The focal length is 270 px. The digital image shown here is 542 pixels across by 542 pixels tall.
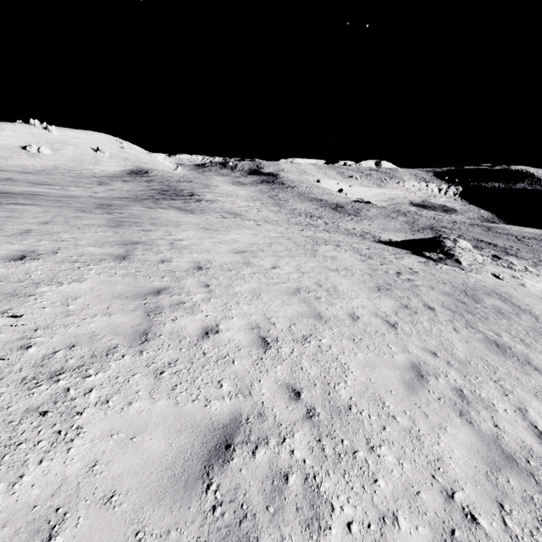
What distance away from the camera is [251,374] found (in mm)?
4336

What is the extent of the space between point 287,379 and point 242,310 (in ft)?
7.82

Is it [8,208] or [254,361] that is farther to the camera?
[8,208]

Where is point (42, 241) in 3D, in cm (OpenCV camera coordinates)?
(-631, -81, 749)

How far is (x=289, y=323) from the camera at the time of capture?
6348mm

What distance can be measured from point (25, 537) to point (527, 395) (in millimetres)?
7937

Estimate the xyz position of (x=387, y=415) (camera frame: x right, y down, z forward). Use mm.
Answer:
(1771, 2196, 4121)

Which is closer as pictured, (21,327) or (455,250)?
(21,327)

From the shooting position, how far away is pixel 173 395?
11.8 ft

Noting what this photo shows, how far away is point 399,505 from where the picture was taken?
2.88 metres

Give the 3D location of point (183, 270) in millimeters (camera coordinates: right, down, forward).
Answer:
(-2593, -13, 8016)

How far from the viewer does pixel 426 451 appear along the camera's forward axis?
3.63m

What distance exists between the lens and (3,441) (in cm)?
262

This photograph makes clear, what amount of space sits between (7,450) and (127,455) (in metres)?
1.06

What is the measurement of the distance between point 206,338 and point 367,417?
2.96m

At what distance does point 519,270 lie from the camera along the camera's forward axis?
1049 inches

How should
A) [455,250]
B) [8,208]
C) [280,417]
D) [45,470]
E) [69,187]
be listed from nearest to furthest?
[45,470], [280,417], [8,208], [455,250], [69,187]

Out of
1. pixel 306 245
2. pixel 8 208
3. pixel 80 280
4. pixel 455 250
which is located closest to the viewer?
pixel 80 280

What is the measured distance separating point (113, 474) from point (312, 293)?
683 cm

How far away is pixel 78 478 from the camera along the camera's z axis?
247 centimetres

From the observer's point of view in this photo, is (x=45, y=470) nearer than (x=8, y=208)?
Yes

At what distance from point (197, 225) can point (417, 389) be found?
45.0 ft

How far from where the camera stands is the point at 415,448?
12.0 feet
